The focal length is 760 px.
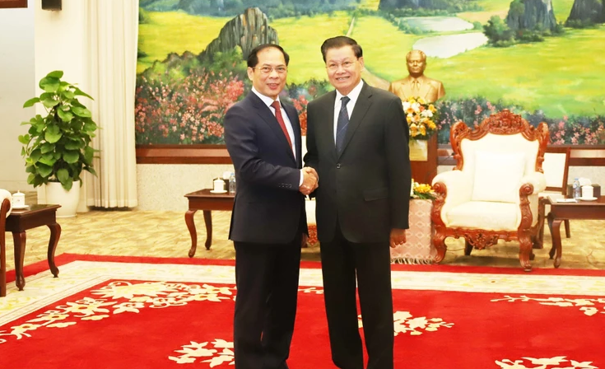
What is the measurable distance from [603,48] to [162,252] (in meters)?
5.30

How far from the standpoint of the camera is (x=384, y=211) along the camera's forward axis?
2947mm

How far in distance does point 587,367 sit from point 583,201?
2.73 m

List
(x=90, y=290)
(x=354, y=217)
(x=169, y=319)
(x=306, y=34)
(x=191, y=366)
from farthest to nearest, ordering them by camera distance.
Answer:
(x=306, y=34) > (x=90, y=290) > (x=169, y=319) > (x=191, y=366) > (x=354, y=217)

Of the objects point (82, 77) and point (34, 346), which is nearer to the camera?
point (34, 346)

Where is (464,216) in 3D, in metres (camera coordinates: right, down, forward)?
(1.21, 0.24, 5.65)

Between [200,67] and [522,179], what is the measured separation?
4789 mm

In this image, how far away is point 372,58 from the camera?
8.95 meters

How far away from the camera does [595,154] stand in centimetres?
835

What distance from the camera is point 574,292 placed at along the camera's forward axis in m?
4.83

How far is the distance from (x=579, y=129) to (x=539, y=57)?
3.07 ft

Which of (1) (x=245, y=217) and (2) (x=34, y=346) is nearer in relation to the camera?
(1) (x=245, y=217)

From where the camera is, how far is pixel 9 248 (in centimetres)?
672

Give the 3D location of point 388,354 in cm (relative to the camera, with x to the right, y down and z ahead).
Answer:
(34, 67, 300)

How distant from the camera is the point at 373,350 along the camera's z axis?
9.90 feet

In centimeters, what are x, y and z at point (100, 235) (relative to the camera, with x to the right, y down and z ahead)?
(-197, 49, 752)

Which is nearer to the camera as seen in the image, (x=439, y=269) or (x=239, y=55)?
(x=439, y=269)

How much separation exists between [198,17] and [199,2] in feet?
0.63

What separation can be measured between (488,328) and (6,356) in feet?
7.88

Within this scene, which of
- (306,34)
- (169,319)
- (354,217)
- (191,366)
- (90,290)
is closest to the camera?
(354,217)

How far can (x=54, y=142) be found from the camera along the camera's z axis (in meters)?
8.41

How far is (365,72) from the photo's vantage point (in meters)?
8.96

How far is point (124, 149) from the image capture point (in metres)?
9.31
